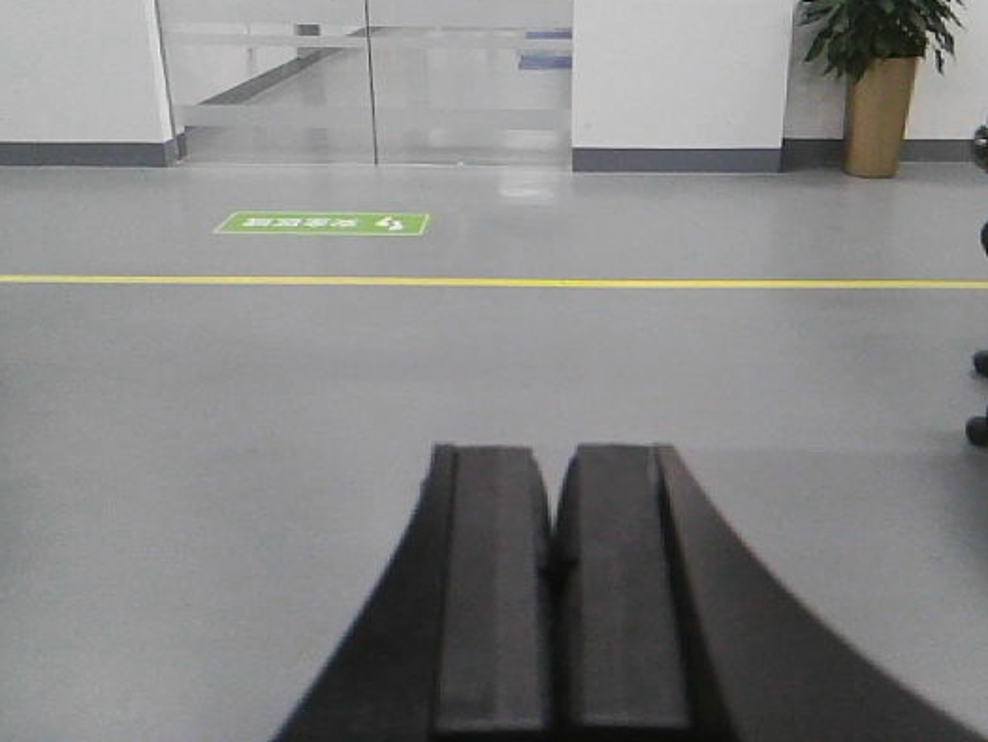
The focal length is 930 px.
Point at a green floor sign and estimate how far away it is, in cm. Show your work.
Pixel: (245, 223)
Endpoints: (223, 223), (426, 223)
Apparent size = 426 - 223 = 203 px
Actual size ≈ 73.3 cm
Distance = focal length × actual size / apparent size = 930 × 73.3 / 203 = 335.8 cm
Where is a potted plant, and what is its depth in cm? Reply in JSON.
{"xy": [881, 8], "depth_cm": 379.8}
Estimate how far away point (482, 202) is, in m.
3.652
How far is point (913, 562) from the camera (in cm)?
159.5
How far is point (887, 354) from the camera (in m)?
2.366
